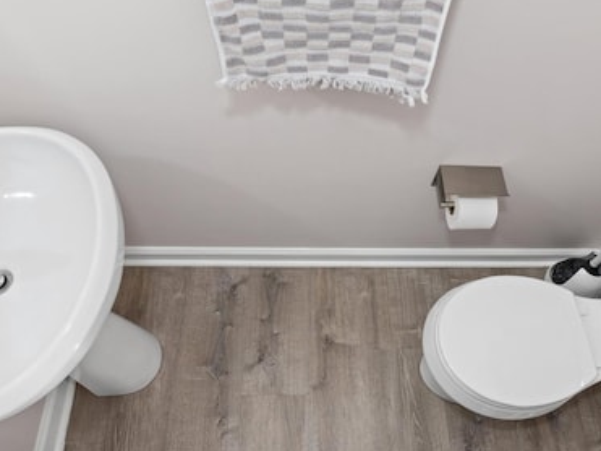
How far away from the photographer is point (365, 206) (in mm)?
1483

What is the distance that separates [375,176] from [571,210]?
2.11 feet

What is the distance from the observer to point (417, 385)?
61.9 inches

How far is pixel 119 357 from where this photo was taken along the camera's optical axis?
55.5 inches

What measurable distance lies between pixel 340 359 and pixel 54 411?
0.88 metres

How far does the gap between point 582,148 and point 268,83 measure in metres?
0.81

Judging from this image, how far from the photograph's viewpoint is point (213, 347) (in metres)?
1.65

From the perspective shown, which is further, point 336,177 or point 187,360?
point 187,360

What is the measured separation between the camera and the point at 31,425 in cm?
141

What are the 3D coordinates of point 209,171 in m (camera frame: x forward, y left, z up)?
(1.33, 0.24, 0.14)

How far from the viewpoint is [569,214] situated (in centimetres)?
147

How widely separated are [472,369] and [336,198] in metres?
0.60

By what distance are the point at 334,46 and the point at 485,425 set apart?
4.16 feet

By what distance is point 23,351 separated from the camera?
0.85 metres

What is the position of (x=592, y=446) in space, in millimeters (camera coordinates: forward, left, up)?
(1479, -926, -701)

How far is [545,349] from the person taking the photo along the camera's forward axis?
1175 mm

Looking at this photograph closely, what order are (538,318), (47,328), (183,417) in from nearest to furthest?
(47,328)
(538,318)
(183,417)

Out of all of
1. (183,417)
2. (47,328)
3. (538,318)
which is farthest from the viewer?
(183,417)

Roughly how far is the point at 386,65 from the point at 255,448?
1192 millimetres

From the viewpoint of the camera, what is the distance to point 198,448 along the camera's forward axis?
1.51 meters

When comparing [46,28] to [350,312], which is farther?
[350,312]

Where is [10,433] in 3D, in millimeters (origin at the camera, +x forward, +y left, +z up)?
(1292, 729, -528)

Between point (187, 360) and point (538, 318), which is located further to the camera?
point (187, 360)
